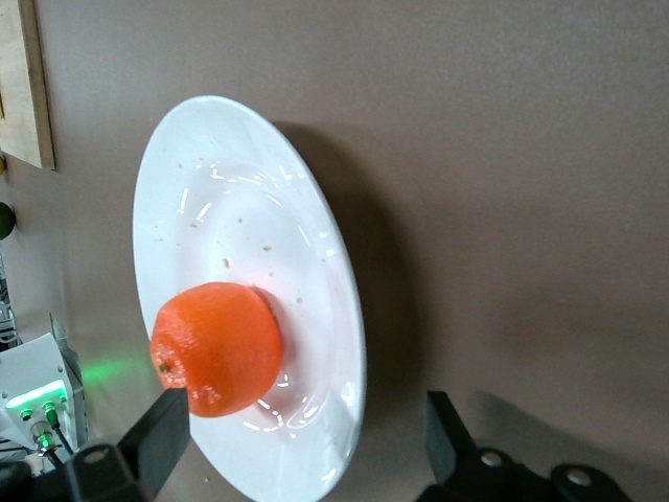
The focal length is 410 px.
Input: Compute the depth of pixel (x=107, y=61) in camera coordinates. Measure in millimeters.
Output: 378mm
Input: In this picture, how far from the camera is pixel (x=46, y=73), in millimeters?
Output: 531mm
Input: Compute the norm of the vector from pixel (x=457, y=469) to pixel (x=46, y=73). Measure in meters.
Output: 0.664m
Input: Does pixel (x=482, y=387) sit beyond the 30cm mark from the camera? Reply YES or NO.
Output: NO
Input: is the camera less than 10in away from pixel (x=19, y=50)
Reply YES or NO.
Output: NO
